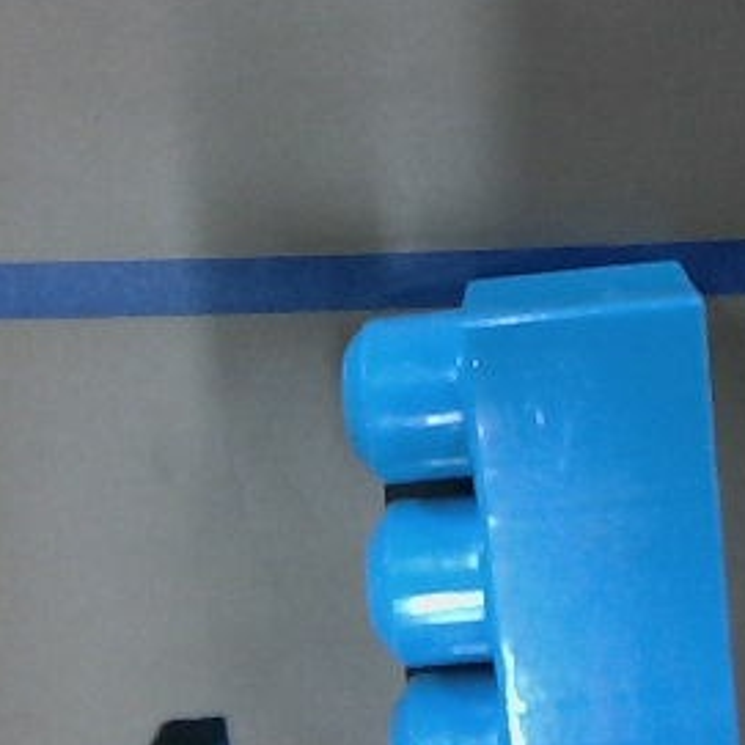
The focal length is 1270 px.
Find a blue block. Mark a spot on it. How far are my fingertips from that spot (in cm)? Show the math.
Where the fingertips would meet: at (625, 731), depth ≈ 16.0 cm
Blue block: at (559, 597), depth ≈ 19.5 cm
Forward = object depth - fingertip depth = 19.5 - 16.0 = 3.5 cm
Right of the fingertips ≈ -0.7 cm
Down from the fingertips ≈ -0.8 cm
Total distance = √(forward² + right² + down²) = √(3.5² + (-0.7)² + (-0.8)²) = 3.7 cm
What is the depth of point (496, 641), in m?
0.197
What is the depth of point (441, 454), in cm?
19.7
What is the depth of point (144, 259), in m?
0.218
